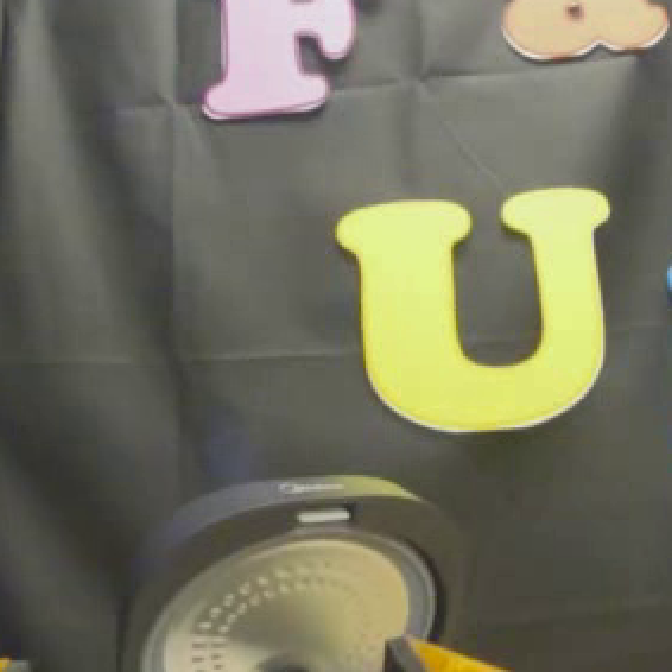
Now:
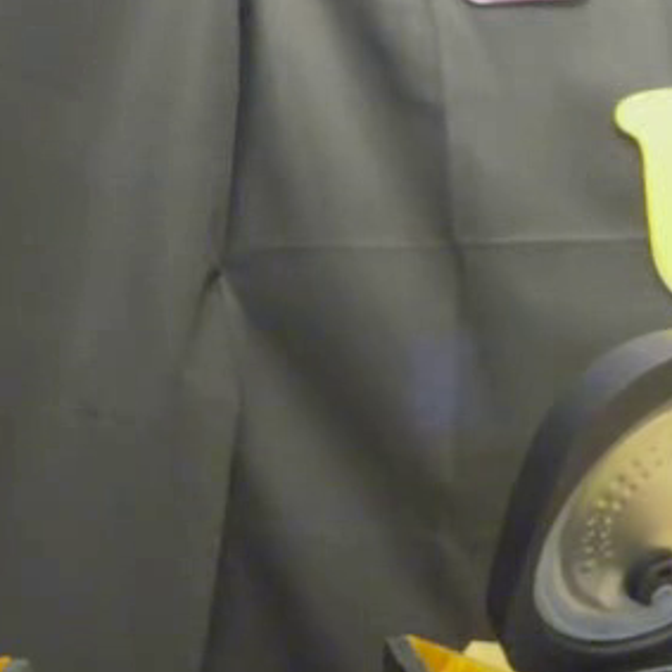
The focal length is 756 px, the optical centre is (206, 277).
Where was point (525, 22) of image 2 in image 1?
[260, 136]
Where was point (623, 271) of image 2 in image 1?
[338, 385]
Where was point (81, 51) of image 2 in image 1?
out of view
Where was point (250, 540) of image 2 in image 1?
out of view
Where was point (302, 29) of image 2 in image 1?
[48, 142]
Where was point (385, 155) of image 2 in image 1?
[113, 270]
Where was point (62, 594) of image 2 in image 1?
out of view
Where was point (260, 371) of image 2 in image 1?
out of view
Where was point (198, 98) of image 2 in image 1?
out of view
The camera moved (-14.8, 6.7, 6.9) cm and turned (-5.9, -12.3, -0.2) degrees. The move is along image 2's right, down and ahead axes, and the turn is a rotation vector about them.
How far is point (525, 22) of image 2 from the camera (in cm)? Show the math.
Match in image 1: (260, 136)
Lens distortion: too large to triangulate
Depth by eye ≈ 95.6 cm
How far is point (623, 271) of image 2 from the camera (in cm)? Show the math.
Match in image 1: (338, 385)
Lens distortion: too large to triangulate
Depth by eye ≈ 83.7 cm
